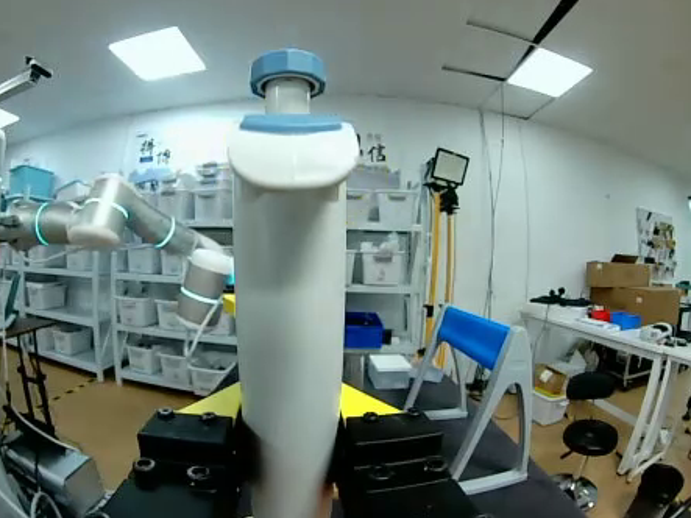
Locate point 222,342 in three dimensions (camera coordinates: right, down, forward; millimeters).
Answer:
(-869, 600, 2182)

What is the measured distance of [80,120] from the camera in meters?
2.54

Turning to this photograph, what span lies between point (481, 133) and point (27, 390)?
4019 millimetres

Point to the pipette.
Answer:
[289, 259]

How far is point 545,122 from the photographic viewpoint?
2882 millimetres

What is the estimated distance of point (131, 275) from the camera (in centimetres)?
213.8

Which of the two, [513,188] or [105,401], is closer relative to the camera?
[105,401]

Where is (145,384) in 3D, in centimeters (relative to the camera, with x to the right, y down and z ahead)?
(-163.0, 106.3, 223.2)

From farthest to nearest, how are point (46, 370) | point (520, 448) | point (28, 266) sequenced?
point (28, 266) > point (46, 370) > point (520, 448)

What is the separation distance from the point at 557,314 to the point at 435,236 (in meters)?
1.16

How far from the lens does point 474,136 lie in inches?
111.52

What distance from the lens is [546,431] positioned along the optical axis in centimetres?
177.6

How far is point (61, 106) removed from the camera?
2.14 metres

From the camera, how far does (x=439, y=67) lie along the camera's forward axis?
223.5 cm

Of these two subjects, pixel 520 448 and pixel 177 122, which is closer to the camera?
pixel 520 448

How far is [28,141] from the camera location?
2.58 meters

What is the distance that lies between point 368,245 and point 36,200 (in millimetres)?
3440

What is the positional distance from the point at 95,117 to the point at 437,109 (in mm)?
3572
